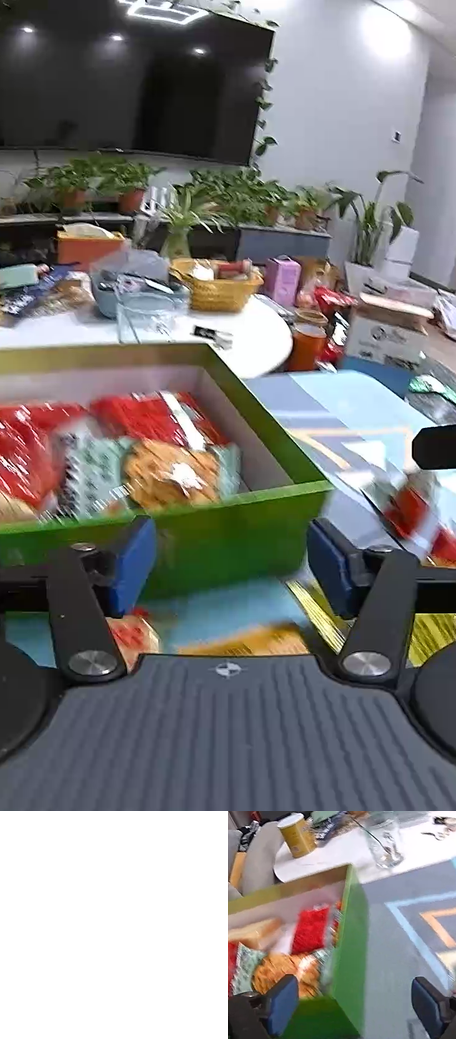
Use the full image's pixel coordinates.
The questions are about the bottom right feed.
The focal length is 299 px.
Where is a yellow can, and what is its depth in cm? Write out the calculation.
Position in the image: (297, 836)
Opposite edges: (284, 841), (309, 828)
Size in the image = sqrt((309 - 284)**2 + (841 - 828)**2) = 28 px
Physical size ~ 8.3 cm
Distance from the camera = focal length * physical size / size in the image = 299 * 8.3 / 28 = 88.6 cm
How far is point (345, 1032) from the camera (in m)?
0.246
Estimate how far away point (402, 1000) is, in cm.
26.7
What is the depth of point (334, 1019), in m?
0.232
